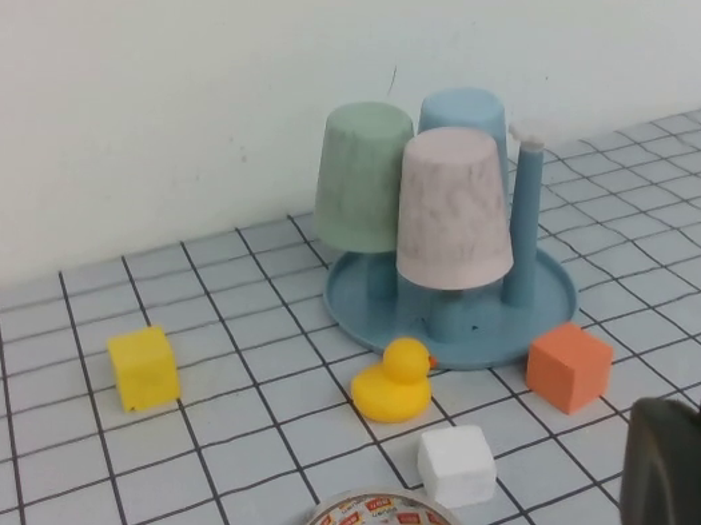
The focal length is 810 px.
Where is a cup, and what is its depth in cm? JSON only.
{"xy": [451, 205], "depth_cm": 48.7}
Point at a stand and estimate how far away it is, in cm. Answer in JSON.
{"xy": [353, 302], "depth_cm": 61.3}
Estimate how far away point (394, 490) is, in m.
0.43
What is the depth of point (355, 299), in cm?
61.5
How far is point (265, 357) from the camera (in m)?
0.56
